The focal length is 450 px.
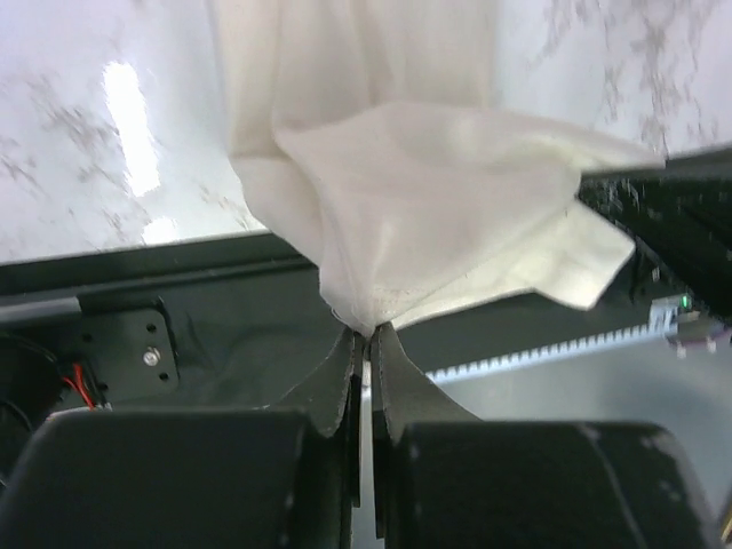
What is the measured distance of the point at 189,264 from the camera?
12.29 inches

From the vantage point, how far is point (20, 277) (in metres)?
0.285

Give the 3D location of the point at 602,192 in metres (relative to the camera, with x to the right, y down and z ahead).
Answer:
(0.100, -0.036, 0.193)

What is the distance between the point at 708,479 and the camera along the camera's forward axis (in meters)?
0.604

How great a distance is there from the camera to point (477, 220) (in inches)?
6.53

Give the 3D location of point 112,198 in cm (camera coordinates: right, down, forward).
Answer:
(-16.5, -4.9, 28.2)

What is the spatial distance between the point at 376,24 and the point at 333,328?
0.219 m

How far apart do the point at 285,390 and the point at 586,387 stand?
316mm

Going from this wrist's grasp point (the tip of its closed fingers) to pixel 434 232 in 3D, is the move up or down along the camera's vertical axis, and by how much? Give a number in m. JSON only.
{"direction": "up", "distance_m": 0.034}

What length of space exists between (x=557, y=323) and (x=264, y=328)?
0.887 ft

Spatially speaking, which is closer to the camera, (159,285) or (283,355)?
(159,285)

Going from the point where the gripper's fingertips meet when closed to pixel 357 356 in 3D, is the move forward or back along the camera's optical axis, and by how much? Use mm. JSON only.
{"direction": "back", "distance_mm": 39}

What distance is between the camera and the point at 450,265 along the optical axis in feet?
0.515

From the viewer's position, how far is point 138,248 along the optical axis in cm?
29.8

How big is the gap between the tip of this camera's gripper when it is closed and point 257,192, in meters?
0.168

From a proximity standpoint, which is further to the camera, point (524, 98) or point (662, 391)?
point (662, 391)

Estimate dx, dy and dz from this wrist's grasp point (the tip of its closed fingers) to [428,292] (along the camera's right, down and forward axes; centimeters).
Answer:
(2.1, -1.3, 0.3)

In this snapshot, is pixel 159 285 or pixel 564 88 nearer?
pixel 159 285

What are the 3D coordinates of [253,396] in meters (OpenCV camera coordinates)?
(-0.095, 0.096, 0.357)

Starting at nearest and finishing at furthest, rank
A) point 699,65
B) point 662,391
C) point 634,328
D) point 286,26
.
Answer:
point 286,26 < point 699,65 < point 634,328 < point 662,391

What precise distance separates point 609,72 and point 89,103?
0.366m

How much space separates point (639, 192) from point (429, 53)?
184 millimetres

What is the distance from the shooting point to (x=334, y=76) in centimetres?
29.2

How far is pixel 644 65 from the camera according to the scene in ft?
1.163

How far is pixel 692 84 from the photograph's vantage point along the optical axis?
14.72 inches

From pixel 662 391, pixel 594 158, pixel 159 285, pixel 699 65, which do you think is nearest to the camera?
pixel 594 158

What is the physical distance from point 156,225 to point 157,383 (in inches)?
4.54
